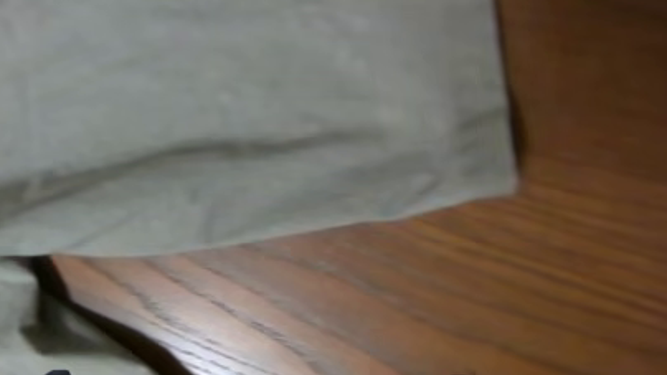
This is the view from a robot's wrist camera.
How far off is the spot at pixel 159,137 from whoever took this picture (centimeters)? 25.4 centimeters
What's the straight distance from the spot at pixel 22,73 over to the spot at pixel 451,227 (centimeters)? 22.6 centimeters
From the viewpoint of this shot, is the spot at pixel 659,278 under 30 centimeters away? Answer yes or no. Yes
